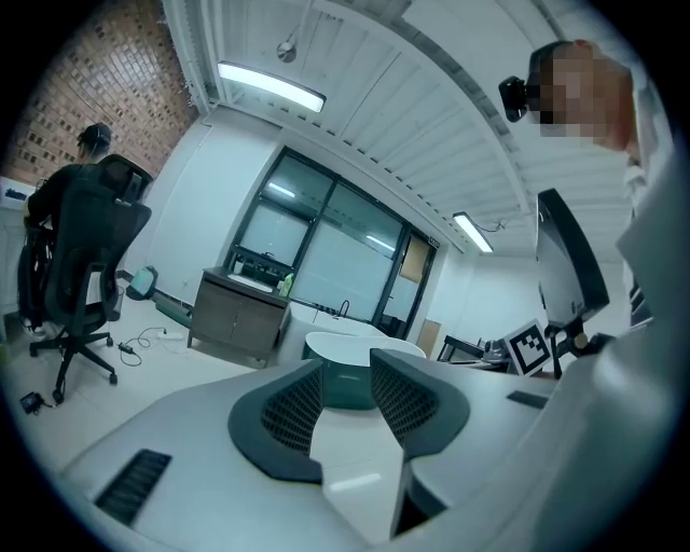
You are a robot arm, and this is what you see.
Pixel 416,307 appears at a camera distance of 10.6 feet.
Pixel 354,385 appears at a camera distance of 3.8 feet.
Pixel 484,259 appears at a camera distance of 9.5 feet.
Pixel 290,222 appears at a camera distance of 7.2 feet.
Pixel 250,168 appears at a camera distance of 5.3 feet.
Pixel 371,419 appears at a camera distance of 3.8 feet.
